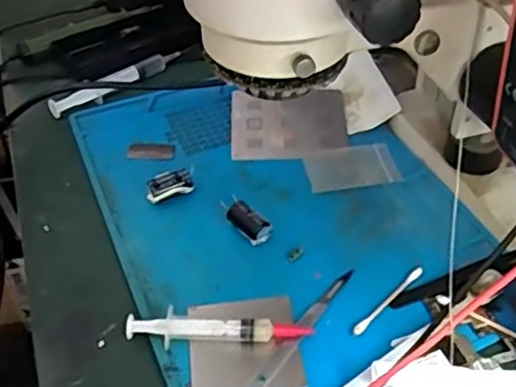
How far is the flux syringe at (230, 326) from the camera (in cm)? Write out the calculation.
Opposite edges: (124, 326), (313, 330)
True span ≈ 11.8 cm
Span in pixels = sqrt((313 - 124)^2 + (330 - 326)^2) = 189 px
Focal length ≈ 650 px
Depth = focal length * true span / span in pixels = 650 * 11.8 / 189 = 40.6 cm
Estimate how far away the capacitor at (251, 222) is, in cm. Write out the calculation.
Opposite edges: (229, 204), (266, 241)
True span ≈ 3.9 cm
Span in pixels = sqrt((266 - 229)^2 + (241 - 204)^2) = 52 px
Depth = focal length * true span / span in pixels = 650 * 3.9 / 52 = 48.8 cm
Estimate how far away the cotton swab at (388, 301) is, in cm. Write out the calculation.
Opposite edges: (353, 334), (422, 268)
True span ≈ 6.4 cm
Span in pixels = sqrt((422 - 353)^2 + (334 - 268)^2) = 95 px
Depth = focal length * true span / span in pixels = 650 * 6.4 / 95 = 43.8 cm
